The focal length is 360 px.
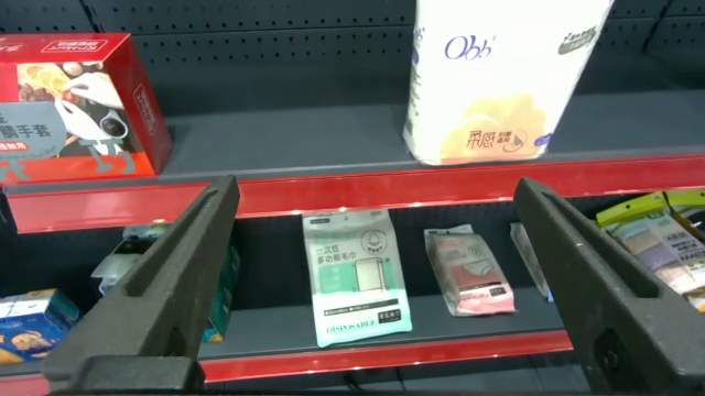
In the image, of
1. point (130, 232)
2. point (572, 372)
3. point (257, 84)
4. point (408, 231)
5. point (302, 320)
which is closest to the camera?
point (257, 84)

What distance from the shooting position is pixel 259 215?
14.54 inches

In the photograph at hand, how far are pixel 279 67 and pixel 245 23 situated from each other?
0.244 ft

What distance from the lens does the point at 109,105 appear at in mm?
305

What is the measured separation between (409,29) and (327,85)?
14.6 centimetres

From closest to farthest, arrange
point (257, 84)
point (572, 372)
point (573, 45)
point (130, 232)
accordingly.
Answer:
point (573, 45) → point (257, 84) → point (130, 232) → point (572, 372)

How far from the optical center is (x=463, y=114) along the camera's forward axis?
33.7 cm

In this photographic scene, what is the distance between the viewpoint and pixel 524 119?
0.35 m

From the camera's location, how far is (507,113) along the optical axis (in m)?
0.34

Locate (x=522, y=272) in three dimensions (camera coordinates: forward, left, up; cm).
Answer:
(74.5, -35.1, -13.9)

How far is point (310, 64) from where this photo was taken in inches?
21.47

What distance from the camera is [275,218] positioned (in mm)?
767

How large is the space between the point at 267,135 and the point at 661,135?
44.4 cm

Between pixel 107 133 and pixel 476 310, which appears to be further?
pixel 476 310

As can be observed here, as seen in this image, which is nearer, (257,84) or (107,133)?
(107,133)

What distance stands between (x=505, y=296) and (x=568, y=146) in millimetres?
364

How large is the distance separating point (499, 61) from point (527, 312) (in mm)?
539

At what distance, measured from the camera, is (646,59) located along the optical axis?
22.72 inches

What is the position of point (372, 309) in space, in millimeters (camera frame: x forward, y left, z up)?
(626, -34, -182)

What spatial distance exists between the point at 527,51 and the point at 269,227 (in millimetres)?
606

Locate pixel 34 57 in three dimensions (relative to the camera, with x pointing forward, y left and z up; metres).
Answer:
(0.282, 0.251, 0.117)

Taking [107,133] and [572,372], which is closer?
[107,133]

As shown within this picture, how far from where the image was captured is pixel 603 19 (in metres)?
0.30
